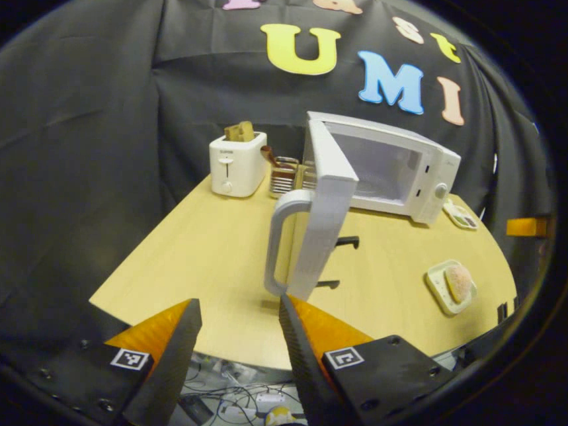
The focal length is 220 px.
Query: Report the depth value at the surface at [398, 227].
(A) 56cm (B) 104cm (C) 16cm (D) 30cm
Result: (A) 56cm
Query: Report the depth value at the surface at [373, 322].
(A) 48cm (B) 12cm (C) 19cm (D) 30cm
Result: (D) 30cm
Query: Report the depth value at the surface at [152, 129].
(A) 31cm (B) 21cm (C) 72cm (D) 47cm
Result: (C) 72cm
Query: Report the depth value at the surface at [288, 59].
(A) 135cm (B) 96cm (C) 68cm
Result: (C) 68cm
